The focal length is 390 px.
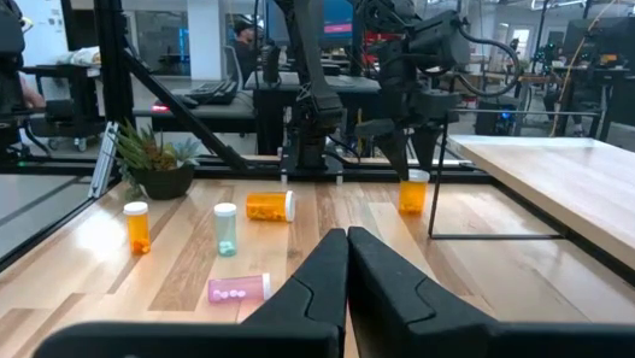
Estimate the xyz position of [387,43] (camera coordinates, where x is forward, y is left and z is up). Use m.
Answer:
(0.572, -0.102, 0.198)

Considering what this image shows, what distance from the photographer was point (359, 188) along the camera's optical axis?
0.771 m

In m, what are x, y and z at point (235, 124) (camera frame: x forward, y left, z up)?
(1.609, 0.340, 0.224)

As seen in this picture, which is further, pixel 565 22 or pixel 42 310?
pixel 565 22

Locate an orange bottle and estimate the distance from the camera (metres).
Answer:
(413, 189), 0.654 metres

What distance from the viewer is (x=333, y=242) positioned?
0.096m

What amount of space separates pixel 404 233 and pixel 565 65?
4.470 meters

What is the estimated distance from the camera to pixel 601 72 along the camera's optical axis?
4.012m

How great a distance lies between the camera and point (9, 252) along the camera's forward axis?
0.487 meters

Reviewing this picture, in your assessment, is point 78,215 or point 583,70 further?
point 583,70

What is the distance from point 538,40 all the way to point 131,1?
4.194m

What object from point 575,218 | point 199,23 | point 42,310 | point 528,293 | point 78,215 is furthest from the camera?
point 199,23

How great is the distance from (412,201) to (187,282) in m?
0.386

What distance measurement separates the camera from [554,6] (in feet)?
13.292

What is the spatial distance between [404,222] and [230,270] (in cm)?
28.8

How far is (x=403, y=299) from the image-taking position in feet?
0.217

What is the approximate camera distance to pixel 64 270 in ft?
1.531

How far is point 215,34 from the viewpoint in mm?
3759
